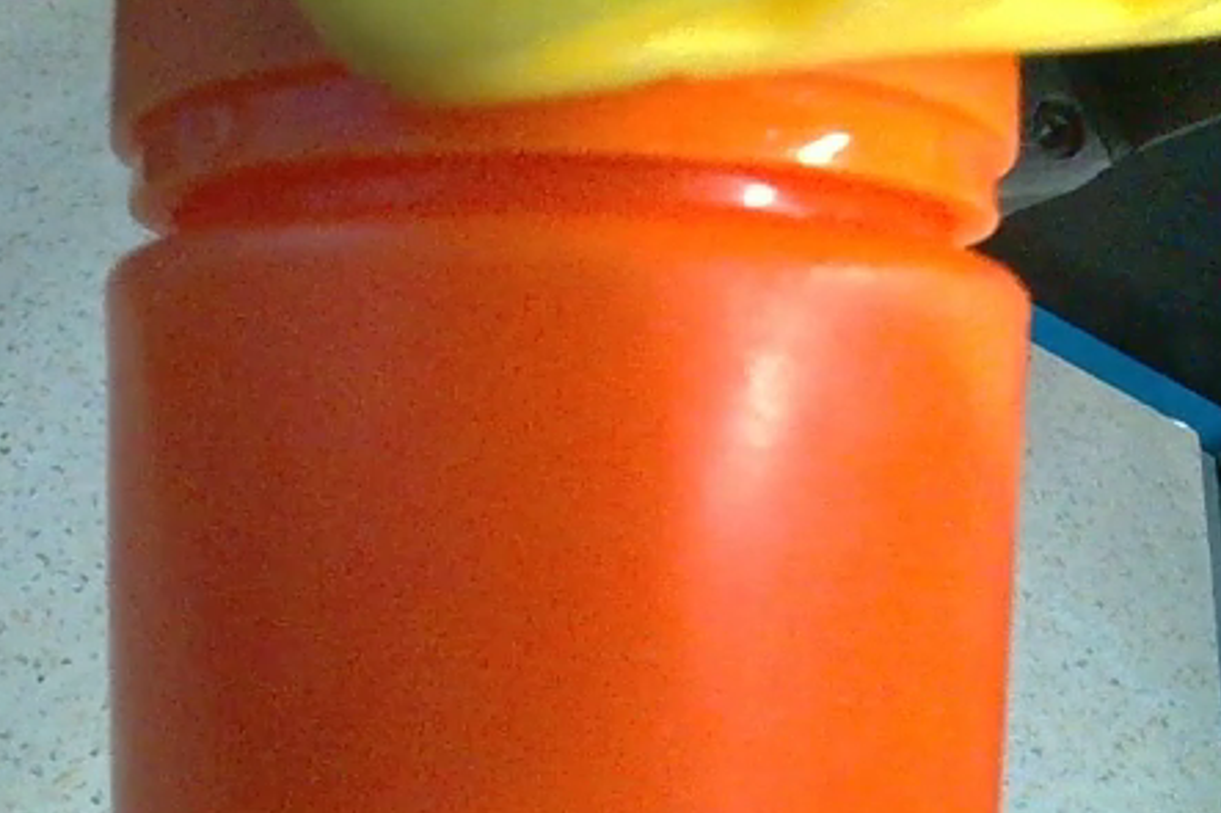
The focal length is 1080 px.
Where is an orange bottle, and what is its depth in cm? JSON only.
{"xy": [569, 436], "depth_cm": 4.5}
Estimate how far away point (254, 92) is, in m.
0.05
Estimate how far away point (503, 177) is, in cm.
4.7
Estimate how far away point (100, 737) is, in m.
0.30
